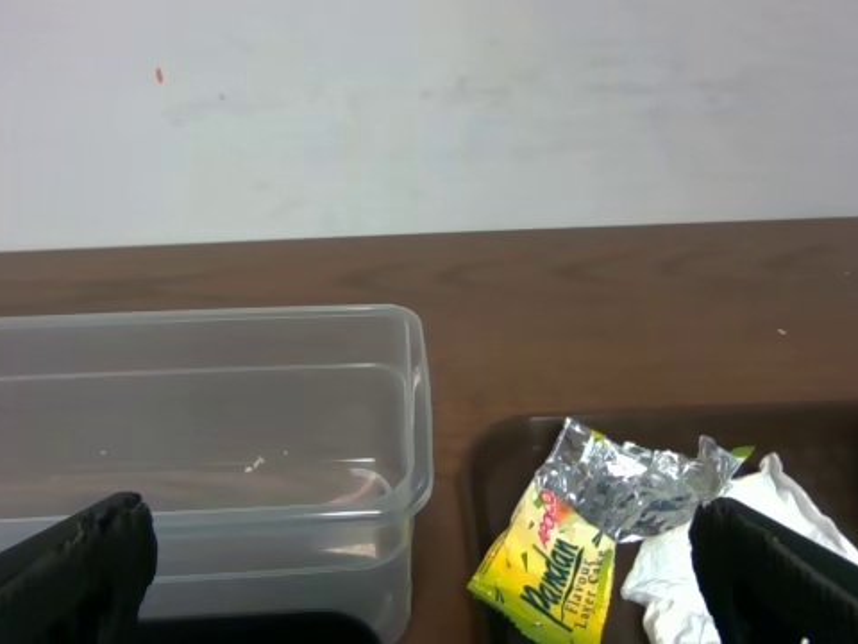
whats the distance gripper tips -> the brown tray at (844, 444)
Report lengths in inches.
13.3

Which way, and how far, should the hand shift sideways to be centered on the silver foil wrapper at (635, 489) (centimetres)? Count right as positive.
10.7

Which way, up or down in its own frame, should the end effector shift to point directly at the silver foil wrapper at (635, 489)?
down

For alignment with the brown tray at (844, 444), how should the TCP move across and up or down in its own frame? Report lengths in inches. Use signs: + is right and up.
(9.5, -5.3)

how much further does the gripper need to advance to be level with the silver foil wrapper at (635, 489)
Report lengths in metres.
0.153

